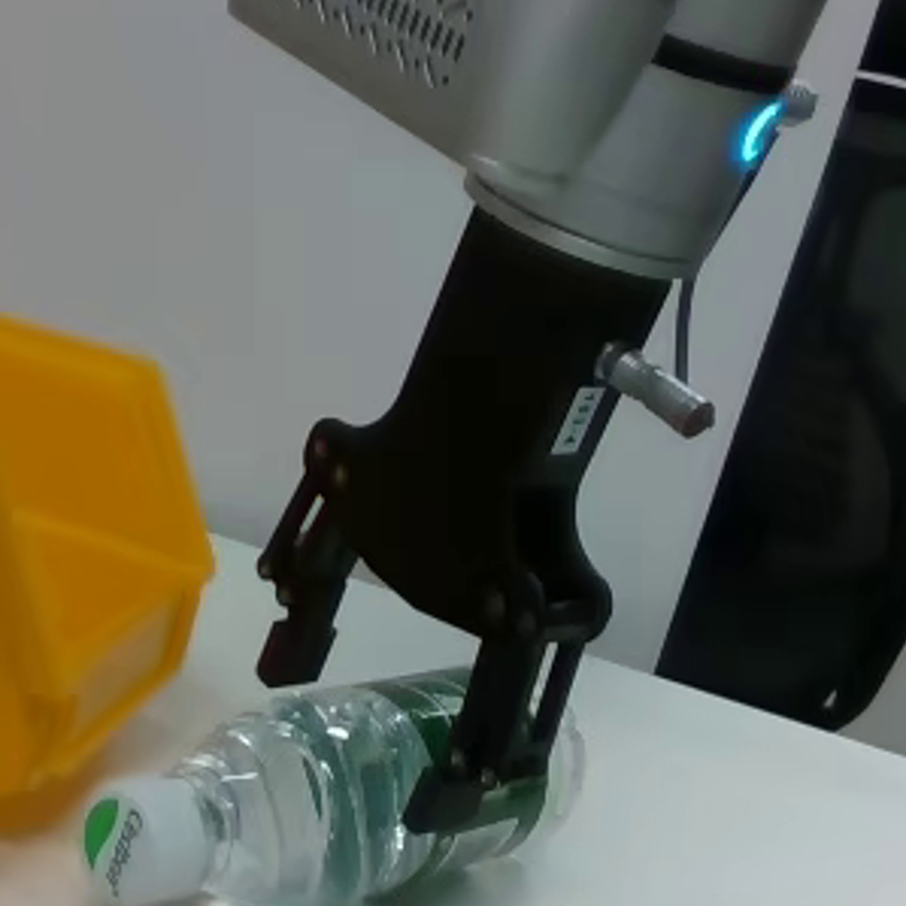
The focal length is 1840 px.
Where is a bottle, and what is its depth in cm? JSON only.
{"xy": [277, 819], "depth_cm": 46.6}
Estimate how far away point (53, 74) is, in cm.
84.3
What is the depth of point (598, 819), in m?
0.627
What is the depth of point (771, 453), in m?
2.160
